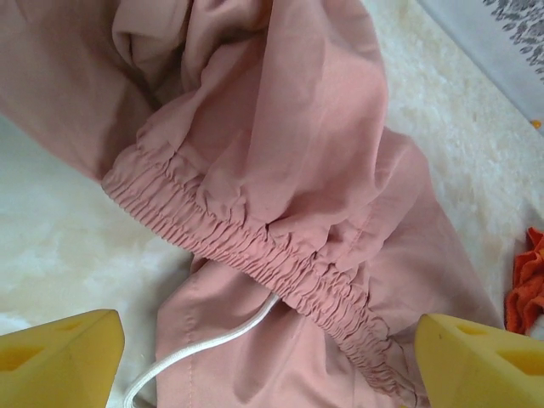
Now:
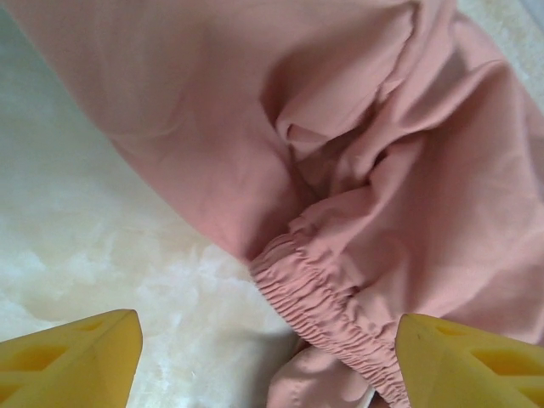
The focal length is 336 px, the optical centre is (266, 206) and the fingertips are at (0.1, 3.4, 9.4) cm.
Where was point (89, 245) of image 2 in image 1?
[37, 242]
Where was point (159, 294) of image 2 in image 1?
[105, 285]
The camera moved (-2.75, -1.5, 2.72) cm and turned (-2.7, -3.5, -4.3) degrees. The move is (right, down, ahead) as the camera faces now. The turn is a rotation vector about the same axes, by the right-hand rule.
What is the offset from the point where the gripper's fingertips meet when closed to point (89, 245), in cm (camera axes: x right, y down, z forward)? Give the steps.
In image 1: (37, 242)
Lens distortion: small
Corrected for the turn = (37, 242) rotated by (2.7, 3.5, 4.3) degrees = (65, 209)
Disparity in y = 209 - 245 = -36 px
Pixels from centre = 209 - 206 = 3 px
Depth = (focal length · move down - pixels from centre · move ahead) / disparity = (336 · (-1.5) - 3 · 2.72) / (-36) = (-504 - 8.16) / (-36) = -512.16 / (-36) = 14.2 cm
Right of the camera = (x - centre x) · depth / focal length = (89 - 266) · 14.2 / 336 = -7.5 cm
Down from the camera = (y - centre y) · depth / focal length = (245 - 206) · 14.2 / 336 = 1.6 cm
From the fingertips = (right, down, depth) - fingertips = (-7.5, 1.6, 14.2) - (0.1, 3.4, 9.4) = (-7.6, -1.8, 4.8) cm
Would closing now pinch that exact spot? no
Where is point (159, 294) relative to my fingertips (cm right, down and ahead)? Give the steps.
In image 1: (105, 285)
Lens distortion: small
Corrected for the turn = (105, 285) rotated by (2.7, 3.5, 4.3) degrees = (126, 256)
Disparity in y = 256 - 294 = -38 px
Pixels from centre = 256 - 206 = 50 px
Depth = (focal length · move down - pixels from centre · move ahead) / disparity = (336 · (-1.5) - 50 · 2.72) / (-38) = (-504 - 136) / (-38) = -640 / (-38) = 16.8 cm
Right of the camera = (x - centre x) · depth / focal length = (159 - 266) · 16.8 / 336 = -5.4 cm
Down from the camera = (y - centre y) · depth / focal length = (294 - 206) · 16.8 / 336 = 4.4 cm
From the fingertips = (right, down, depth) - fingertips = (-5.4, 4.4, 16.8) - (0.1, 3.4, 9.4) = (-5.5, 1.0, 7.4) cm
Would closing now pinch that exact spot? no
